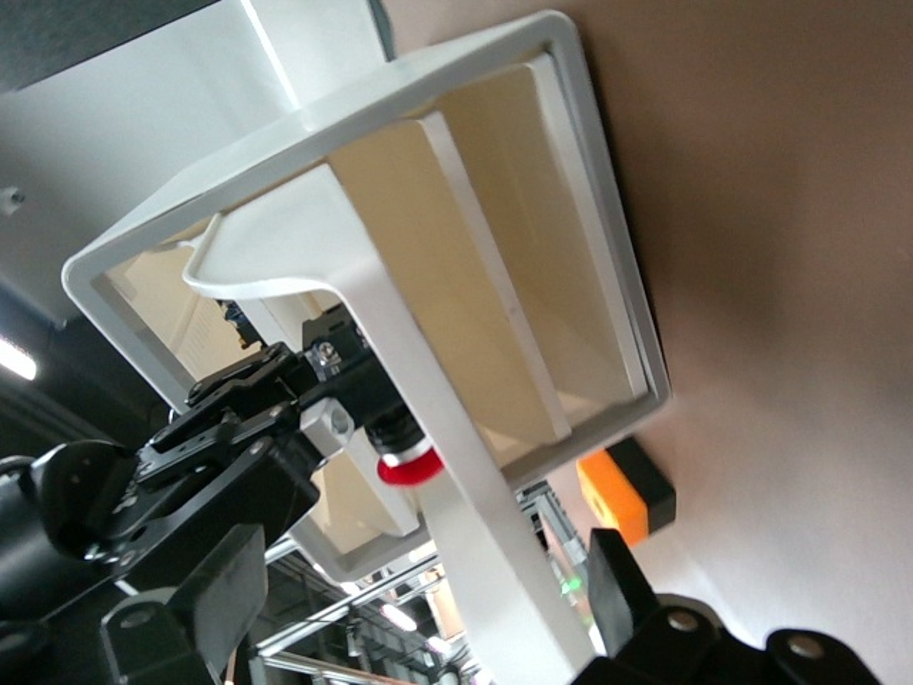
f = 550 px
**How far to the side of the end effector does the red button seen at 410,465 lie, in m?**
0.017 m to the left

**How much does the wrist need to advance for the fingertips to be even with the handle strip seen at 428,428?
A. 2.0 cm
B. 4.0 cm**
B

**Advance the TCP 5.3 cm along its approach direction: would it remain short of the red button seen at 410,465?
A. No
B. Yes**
B

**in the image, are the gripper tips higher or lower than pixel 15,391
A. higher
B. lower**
B

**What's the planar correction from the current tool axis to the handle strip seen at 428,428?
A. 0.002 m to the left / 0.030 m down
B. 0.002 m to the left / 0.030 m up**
B

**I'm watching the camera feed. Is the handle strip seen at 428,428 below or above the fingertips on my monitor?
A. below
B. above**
B

